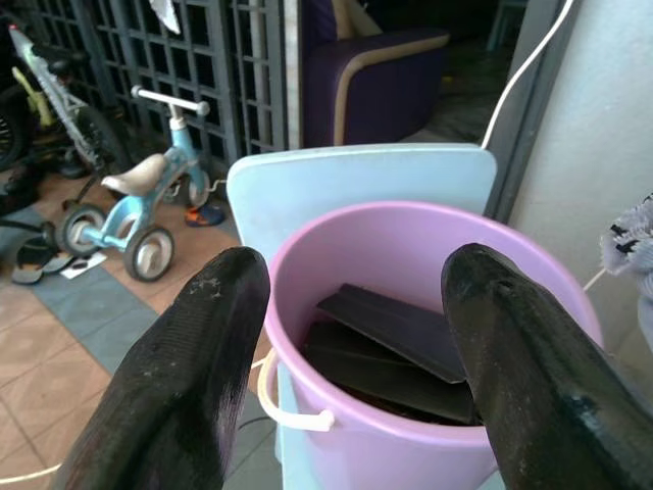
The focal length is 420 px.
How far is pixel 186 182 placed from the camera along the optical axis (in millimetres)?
1494

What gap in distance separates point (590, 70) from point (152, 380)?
37.22 inches

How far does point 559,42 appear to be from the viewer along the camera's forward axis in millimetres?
748

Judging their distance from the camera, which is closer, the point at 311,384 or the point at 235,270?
the point at 235,270

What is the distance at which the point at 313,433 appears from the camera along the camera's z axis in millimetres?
382

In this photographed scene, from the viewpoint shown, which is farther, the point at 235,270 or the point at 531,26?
the point at 531,26

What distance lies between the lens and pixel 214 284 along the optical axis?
7.5 centimetres

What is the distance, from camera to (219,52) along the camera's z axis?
4.184 ft

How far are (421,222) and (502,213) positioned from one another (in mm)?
497

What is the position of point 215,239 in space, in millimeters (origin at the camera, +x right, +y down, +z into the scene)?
(-391, -21, 1441)

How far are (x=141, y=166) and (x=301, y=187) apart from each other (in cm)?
94.7

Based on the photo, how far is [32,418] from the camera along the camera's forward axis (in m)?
0.940

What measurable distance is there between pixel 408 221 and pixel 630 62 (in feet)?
1.797

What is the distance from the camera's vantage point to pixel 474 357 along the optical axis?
8.4 centimetres

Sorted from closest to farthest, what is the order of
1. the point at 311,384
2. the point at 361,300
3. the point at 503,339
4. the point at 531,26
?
1. the point at 503,339
2. the point at 311,384
3. the point at 361,300
4. the point at 531,26

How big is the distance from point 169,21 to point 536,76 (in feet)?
3.674

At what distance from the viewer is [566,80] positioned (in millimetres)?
801

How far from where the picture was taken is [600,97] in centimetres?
78.2

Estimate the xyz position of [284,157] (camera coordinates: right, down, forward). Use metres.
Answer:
(-0.058, -0.114, 0.539)

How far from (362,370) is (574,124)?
0.706 meters

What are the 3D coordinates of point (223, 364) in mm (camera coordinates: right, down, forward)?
(-16, 19, 65)

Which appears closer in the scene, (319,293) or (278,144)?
(319,293)

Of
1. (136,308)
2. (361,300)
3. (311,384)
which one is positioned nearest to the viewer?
(311,384)
